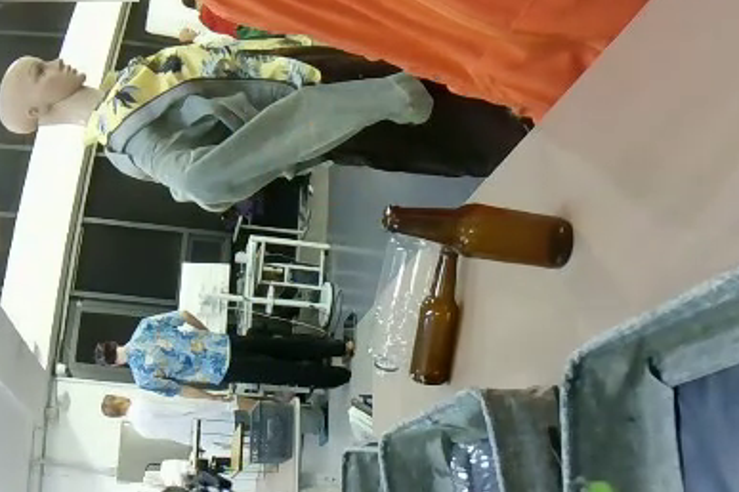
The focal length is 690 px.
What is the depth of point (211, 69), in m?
1.288
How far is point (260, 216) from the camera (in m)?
6.041
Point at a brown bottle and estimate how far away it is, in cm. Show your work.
Location: (482, 231)
Edge pixels: (474, 255), (482, 204)
Apparent size = sqrt((482 - 474)^2 + (255 - 204)^2) = 52 px
Physical size: about 5.0 cm
Depth = focal length * physical size / apparent size = 690 * 5.0 / 52 = 66.3 cm
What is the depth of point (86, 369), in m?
5.704
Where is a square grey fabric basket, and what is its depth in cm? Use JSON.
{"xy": [516, 418], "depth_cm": 59.2}
